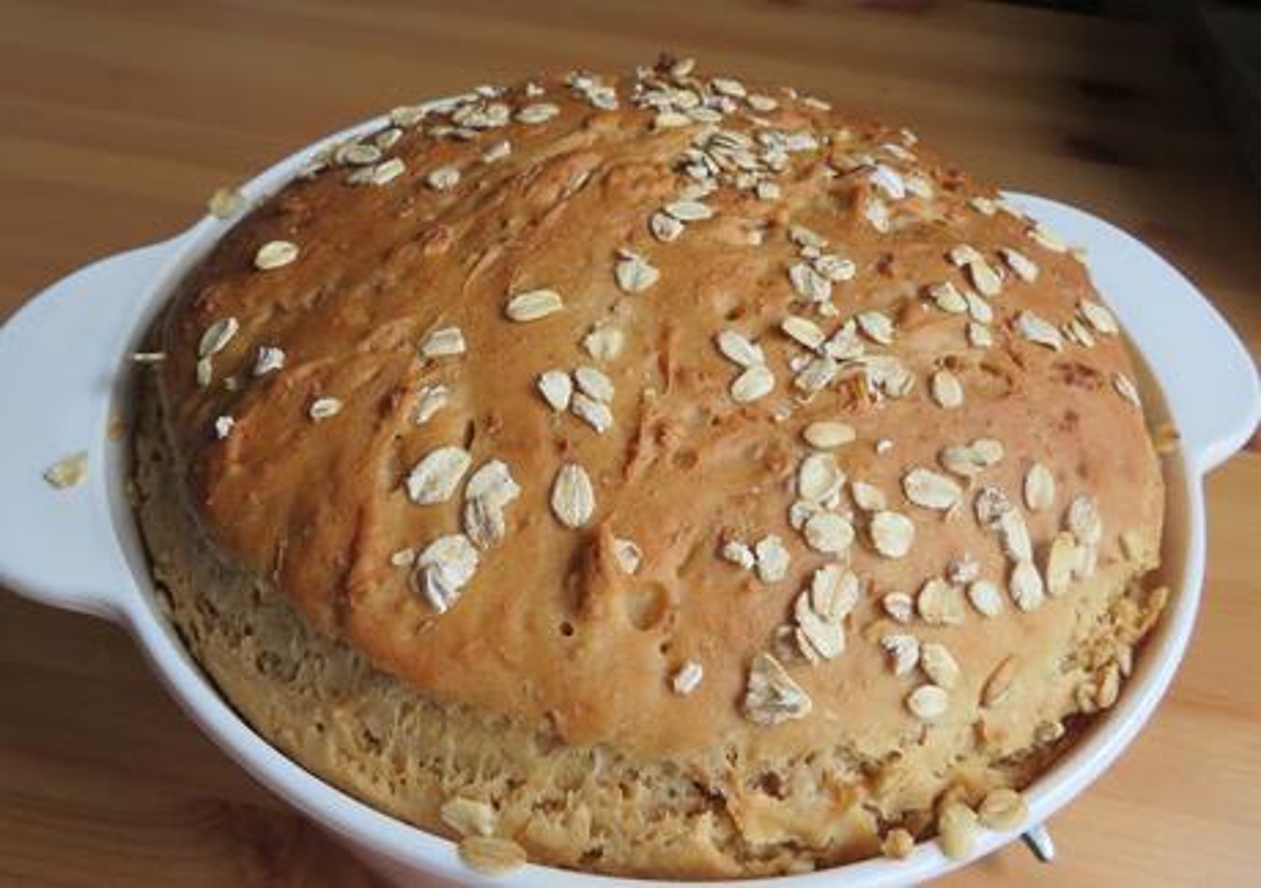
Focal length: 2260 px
1. Is the round bread loaf at <656, 481> more than 100cm from where the picture was taken?
no
2. Is the surface at <801, 209> more than 80cm from where the picture was taken?
no
3. Is the surface at <727, 226> more than 100cm from where the picture was taken?
no
4. Is the surface at <398, 541> more than 30cm from where the picture was taken?
yes
5. Is the surface at <119, 415> more than 80cm from where the picture was taken?
no
6. Please determine how far apart the round bread loaf at <656, 481> and the surface at <398, 541> are. Measure in cm. A rough figure will do.
approximately 5cm
